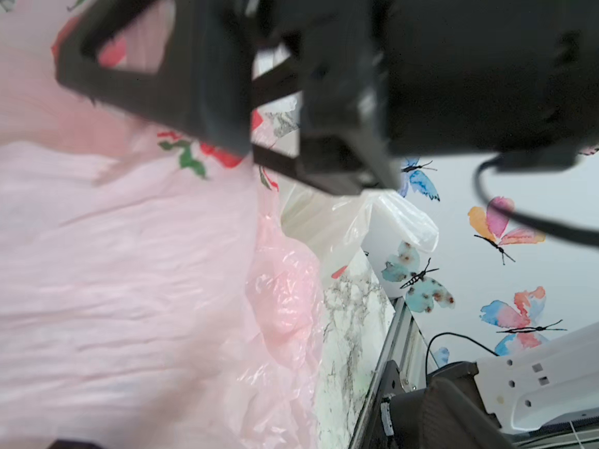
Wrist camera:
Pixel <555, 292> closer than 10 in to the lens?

No.

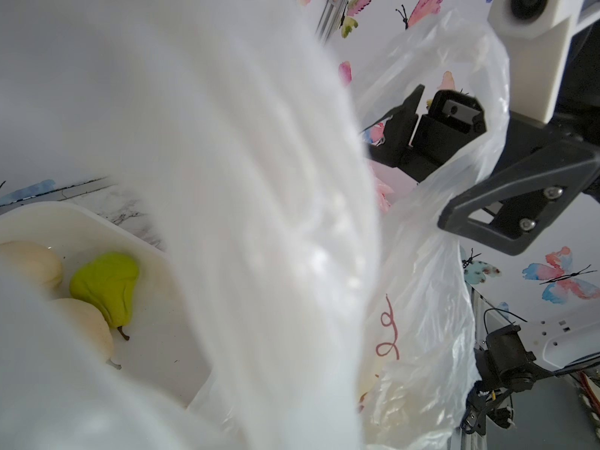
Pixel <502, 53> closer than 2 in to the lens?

No.

